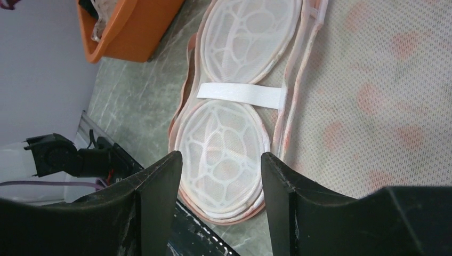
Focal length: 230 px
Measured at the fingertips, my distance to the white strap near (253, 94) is 12.7 cm.
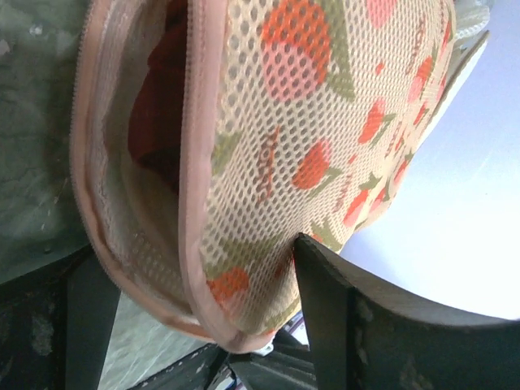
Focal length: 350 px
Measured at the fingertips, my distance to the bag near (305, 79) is 7.8 cm.
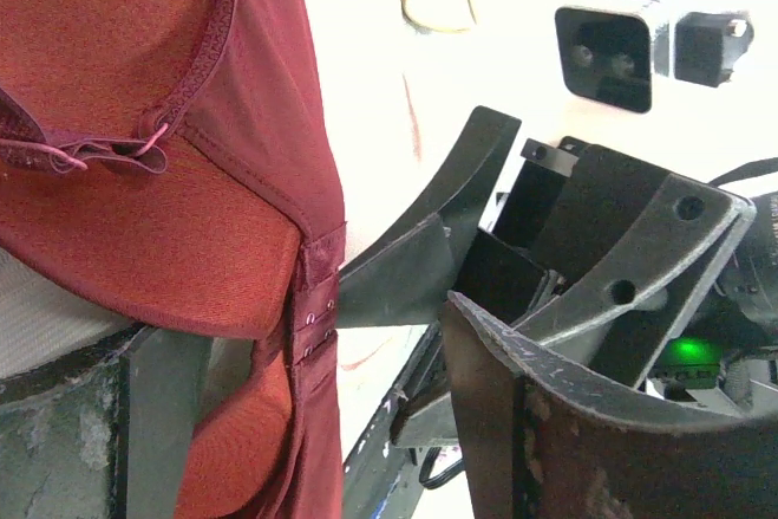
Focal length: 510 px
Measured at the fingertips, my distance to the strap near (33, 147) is 8.3 cm.
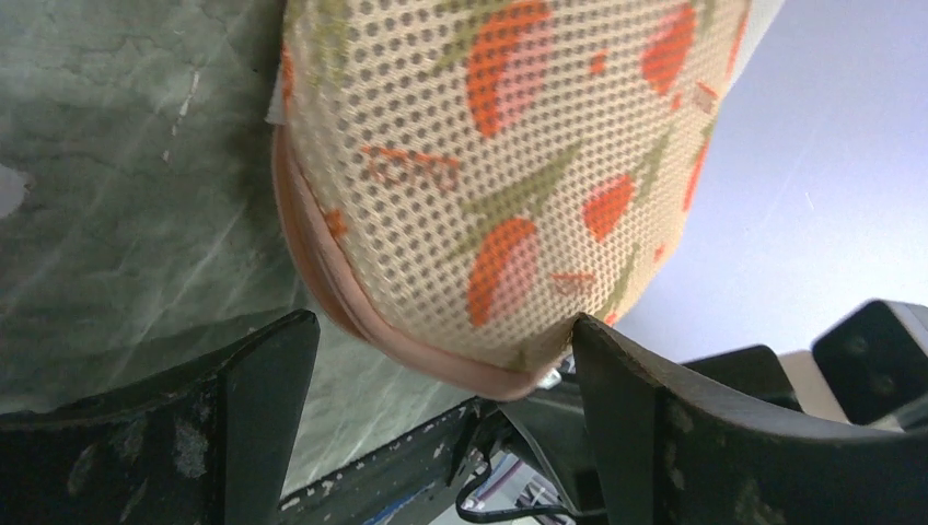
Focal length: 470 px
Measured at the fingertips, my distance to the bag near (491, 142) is 6.1 cm.
